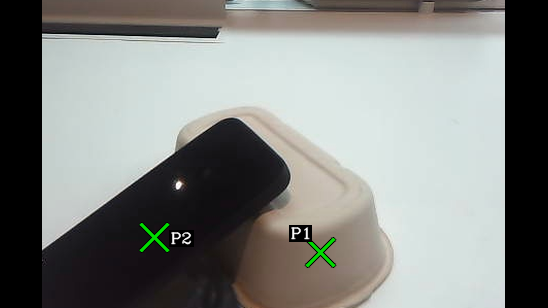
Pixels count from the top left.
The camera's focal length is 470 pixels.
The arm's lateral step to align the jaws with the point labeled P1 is 4.1 cm right.
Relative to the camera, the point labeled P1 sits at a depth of 26.4 cm.
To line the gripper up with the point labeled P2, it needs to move 5.4 cm left.
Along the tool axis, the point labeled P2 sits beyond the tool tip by 13.1 cm.
